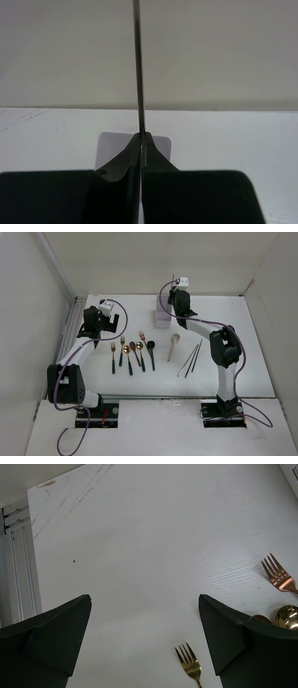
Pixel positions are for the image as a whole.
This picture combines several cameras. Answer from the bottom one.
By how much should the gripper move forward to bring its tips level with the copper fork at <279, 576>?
9 cm forward.

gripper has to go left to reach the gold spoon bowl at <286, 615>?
no

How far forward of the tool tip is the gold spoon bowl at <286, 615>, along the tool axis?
It's 3 cm.

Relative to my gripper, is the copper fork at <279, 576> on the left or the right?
Right, that's it.

